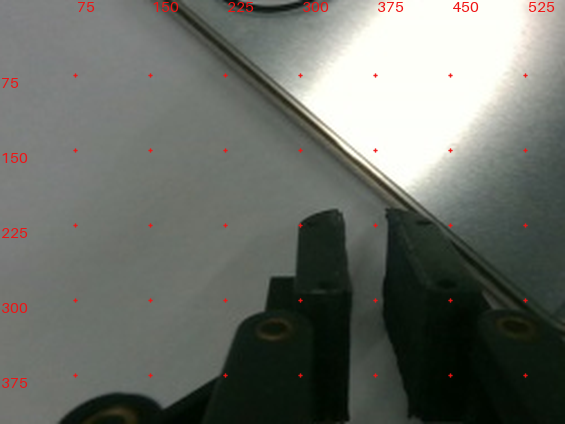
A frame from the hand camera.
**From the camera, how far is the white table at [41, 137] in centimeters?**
14.9 cm

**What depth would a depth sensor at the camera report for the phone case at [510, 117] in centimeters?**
9.9 cm

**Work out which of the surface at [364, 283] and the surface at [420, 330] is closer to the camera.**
the surface at [420, 330]

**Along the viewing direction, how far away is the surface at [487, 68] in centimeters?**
11.7 cm

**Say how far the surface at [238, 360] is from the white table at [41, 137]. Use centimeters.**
11.5 cm

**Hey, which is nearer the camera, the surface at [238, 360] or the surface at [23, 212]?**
the surface at [238, 360]

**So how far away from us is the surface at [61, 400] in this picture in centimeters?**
12.7 cm

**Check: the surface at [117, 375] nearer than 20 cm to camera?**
yep

